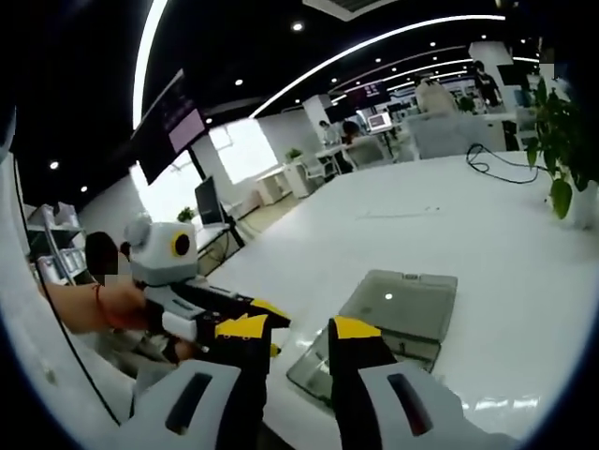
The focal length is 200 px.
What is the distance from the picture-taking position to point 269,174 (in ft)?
15.822

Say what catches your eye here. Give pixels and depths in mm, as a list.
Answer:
- box (402, 305): 247 mm

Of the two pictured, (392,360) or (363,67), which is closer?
(392,360)

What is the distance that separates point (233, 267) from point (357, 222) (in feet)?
1.526

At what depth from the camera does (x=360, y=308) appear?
27.7 centimetres

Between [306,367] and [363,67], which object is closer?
[306,367]

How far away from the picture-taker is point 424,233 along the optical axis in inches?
15.53

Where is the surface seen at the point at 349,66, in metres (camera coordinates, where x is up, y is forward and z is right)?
(4.262, 3.755, 1.284)

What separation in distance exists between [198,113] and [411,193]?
0.863 metres

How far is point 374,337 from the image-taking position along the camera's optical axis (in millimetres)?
81

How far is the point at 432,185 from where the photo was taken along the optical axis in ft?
1.907

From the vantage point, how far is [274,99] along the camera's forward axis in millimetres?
4701

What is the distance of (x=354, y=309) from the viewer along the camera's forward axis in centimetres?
27.9

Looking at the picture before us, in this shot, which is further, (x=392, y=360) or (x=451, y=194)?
(x=451, y=194)

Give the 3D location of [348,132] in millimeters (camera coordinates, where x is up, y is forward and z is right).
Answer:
(1004, 1843, 500)

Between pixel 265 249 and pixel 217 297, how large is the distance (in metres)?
0.515

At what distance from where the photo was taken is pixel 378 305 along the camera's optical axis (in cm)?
26.9

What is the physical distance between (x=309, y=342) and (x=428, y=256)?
275 mm
